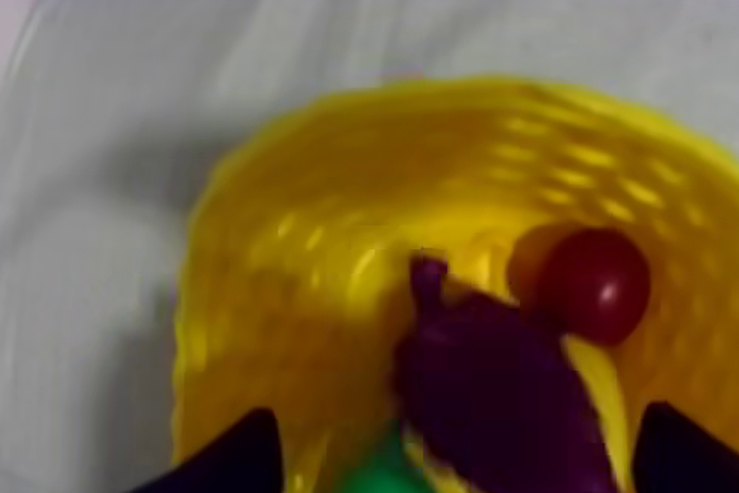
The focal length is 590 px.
depth of the yellow basket
216 mm
I need the width of the small red fruit.
48 mm
Find the real distance, not the image one, between the small red fruit at (596,283) and the yellow basket at (319,210).
113 mm
